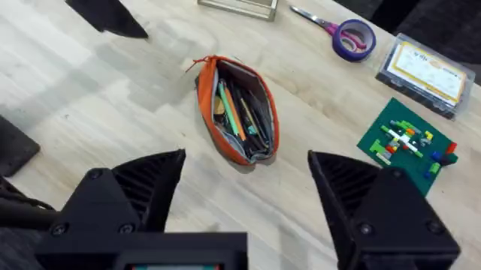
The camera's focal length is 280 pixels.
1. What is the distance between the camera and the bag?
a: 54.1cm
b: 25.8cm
a
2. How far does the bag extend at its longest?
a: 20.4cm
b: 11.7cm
a
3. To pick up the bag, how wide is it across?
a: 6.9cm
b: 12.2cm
b
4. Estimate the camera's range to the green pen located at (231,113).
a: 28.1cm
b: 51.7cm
b
